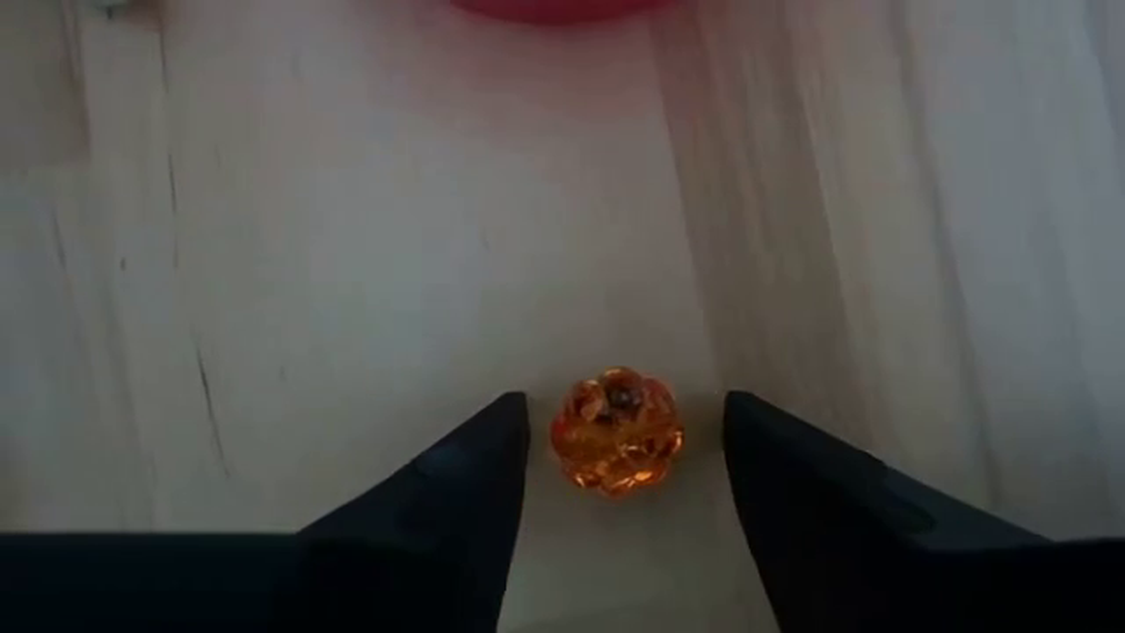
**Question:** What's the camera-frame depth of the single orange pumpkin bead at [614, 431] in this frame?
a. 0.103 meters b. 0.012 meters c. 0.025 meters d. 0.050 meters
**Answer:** a

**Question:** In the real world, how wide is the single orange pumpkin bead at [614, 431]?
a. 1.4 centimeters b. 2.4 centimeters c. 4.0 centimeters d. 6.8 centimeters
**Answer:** b

